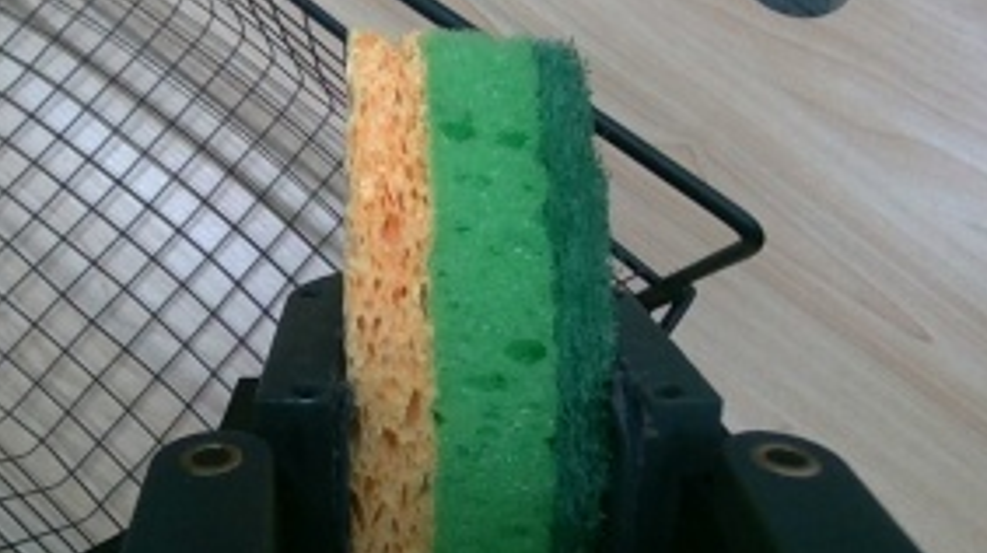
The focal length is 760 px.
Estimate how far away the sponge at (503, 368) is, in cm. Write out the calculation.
Physical size ≈ 2.7 cm
Edge pixels: (346, 367), (605, 369)
Apparent size = √((605 - 346)² + (369 - 367)²) = 259 px
Distance = focal length · physical size / apparent size = 760 · 2.7 / 259 = 7.9 cm
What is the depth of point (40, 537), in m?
0.220
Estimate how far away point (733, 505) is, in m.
0.069
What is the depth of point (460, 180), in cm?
8.1
